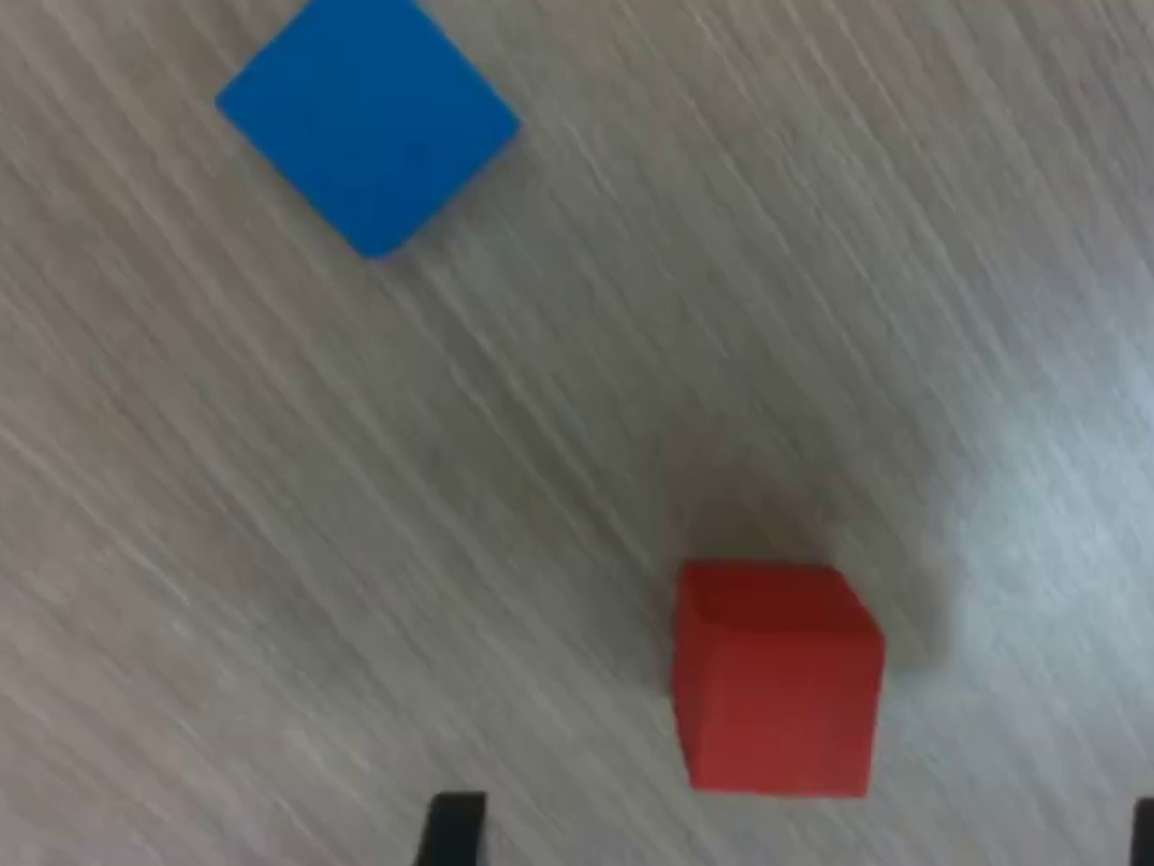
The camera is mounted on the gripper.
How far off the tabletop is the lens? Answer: ~16.1 cm
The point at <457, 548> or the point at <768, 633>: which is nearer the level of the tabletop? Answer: the point at <457, 548>
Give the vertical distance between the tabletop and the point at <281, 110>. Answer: ~2.6 cm
